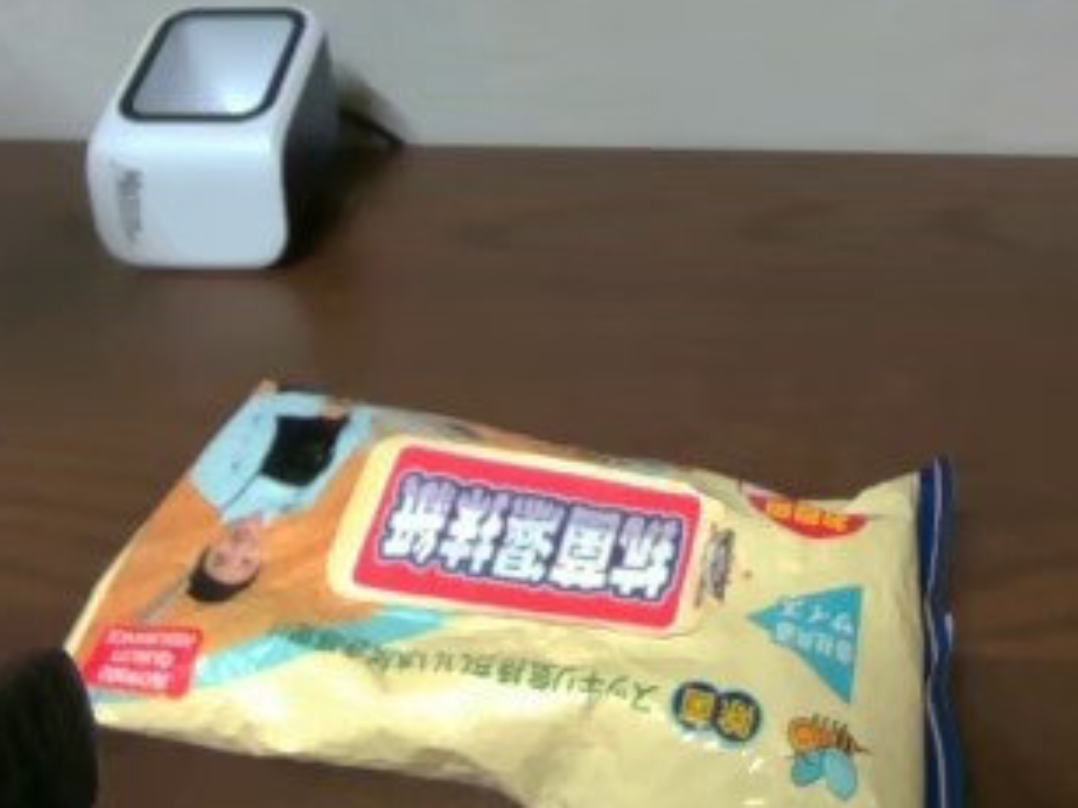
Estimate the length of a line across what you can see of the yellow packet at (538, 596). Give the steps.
Real size ≈ 20.1 cm
Edge pixels: (161, 501), (945, 700)
Size in pixels = √((945 − 161)² + (700 − 501)²) = 809 px
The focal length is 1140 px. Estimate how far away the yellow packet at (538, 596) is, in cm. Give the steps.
Depth = focal length × real size / size in pixels = 1140 × 20.1 / 809 = 28.3 cm
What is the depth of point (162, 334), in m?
0.459
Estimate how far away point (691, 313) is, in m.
0.459
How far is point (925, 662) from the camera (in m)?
0.260
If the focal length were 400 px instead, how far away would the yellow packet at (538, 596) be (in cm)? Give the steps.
Depth = focal length × real size / size in pixels = 400 × 20.1 / 809 = 9.9 cm
